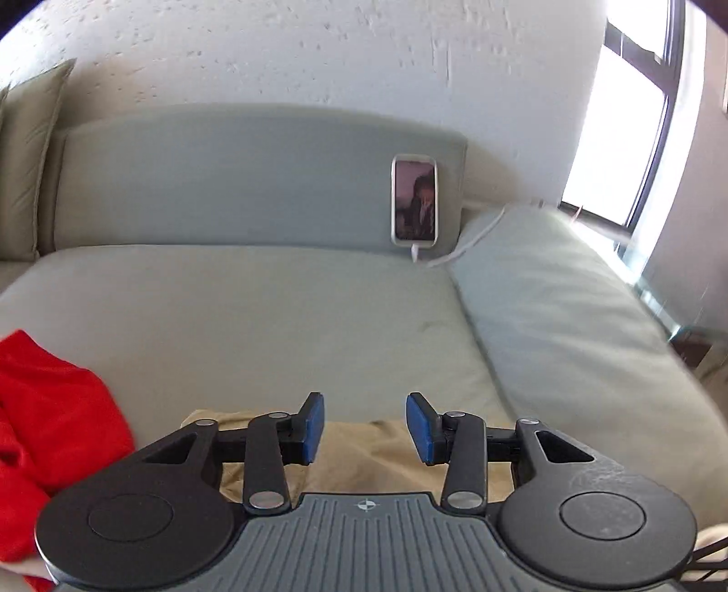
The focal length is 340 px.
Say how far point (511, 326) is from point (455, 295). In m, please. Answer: roughly 0.116 meters
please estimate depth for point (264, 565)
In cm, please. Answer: roughly 4.1 centimeters
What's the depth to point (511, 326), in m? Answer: roughly 0.450 meters
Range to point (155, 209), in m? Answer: roughly 0.523 meters
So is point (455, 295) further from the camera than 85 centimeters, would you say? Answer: no
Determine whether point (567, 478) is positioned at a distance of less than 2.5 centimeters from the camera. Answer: no
